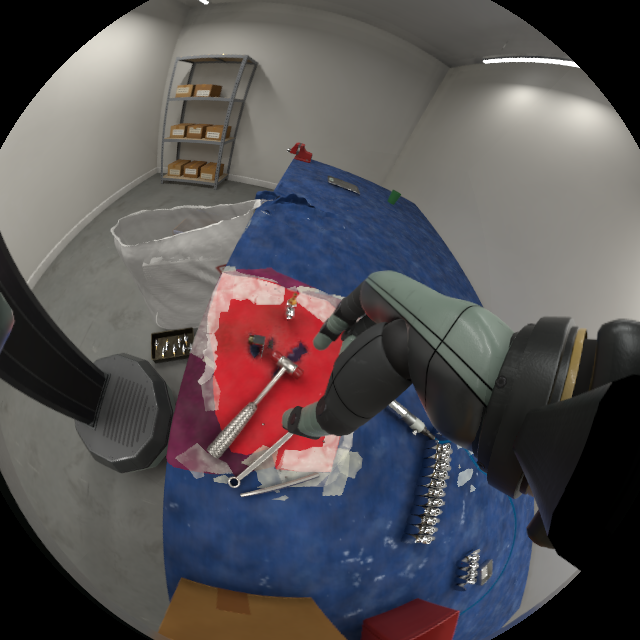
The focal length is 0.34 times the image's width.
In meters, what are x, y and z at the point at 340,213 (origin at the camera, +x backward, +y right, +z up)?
(-0.930, 0.095, 0.494)

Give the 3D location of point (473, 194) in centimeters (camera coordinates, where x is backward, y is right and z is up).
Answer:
(-110.6, 109.5, 89.5)

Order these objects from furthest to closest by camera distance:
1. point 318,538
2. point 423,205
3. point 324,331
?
point 423,205
point 318,538
point 324,331

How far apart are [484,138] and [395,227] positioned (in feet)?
4.039

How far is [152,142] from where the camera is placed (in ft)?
5.541

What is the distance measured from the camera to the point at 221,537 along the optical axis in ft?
0.632

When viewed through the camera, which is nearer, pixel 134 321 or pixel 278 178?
pixel 134 321

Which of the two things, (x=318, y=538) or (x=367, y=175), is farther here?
(x=367, y=175)

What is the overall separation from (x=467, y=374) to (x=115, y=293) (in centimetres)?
184.9

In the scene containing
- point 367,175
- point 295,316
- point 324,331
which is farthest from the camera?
point 367,175

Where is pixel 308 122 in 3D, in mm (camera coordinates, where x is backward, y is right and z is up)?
(-1947, -144, 2475)

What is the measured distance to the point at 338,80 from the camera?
1.455 meters

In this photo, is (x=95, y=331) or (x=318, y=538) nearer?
(x=318, y=538)

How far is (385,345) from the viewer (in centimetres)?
9.0

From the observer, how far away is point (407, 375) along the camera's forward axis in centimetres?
8.8

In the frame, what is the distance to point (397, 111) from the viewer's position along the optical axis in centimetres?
173.0

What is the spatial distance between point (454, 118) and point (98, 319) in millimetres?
3440

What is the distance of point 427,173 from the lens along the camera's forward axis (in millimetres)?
1646

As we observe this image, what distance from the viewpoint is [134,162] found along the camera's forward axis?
1.577 m

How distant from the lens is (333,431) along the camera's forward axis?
0.110m

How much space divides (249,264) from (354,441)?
48.5 centimetres

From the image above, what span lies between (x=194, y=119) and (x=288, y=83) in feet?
4.362

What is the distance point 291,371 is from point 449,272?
1.055m
